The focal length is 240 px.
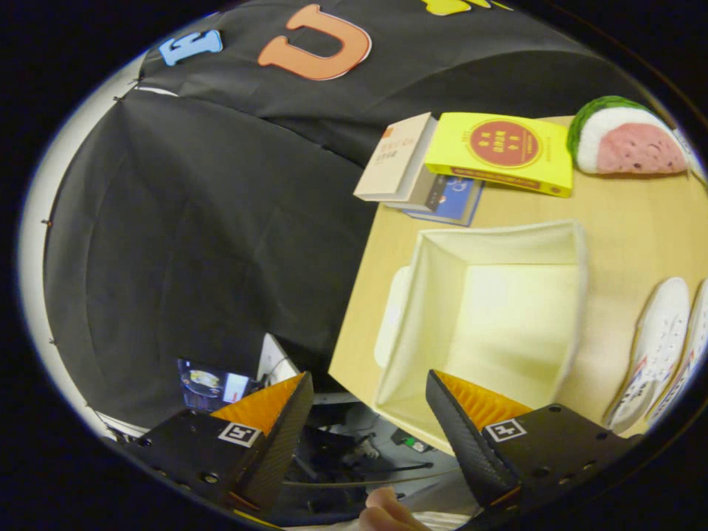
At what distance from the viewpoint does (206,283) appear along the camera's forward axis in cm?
75.8

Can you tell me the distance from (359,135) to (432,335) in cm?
75.9

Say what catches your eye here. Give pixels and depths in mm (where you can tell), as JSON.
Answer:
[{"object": "watermelon-slice plush", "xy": [625, 141]}, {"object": "small screen", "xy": [212, 383], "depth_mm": 672}, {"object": "wooden table", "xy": [639, 213]}, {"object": "cream fabric storage box", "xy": [563, 251], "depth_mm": 194}]

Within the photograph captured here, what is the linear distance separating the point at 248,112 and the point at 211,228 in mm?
553

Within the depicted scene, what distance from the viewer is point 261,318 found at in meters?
0.875

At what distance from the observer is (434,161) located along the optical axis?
0.380m

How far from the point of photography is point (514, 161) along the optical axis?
292 mm

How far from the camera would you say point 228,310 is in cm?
81.0

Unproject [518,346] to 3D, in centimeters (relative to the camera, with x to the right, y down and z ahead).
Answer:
(22.5, 12.8, 25.3)

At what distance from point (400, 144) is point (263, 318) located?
32.88 inches

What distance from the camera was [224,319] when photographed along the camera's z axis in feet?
2.636

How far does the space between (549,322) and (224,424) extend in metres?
0.358

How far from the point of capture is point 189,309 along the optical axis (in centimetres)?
72.9

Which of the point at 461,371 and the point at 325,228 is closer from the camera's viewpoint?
the point at 461,371

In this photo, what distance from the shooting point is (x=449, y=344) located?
0.333m

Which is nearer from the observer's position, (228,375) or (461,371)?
(461,371)

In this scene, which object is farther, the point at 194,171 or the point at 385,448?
the point at 385,448

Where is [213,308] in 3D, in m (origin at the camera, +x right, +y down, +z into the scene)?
(-0.540, 0.182, 0.779)
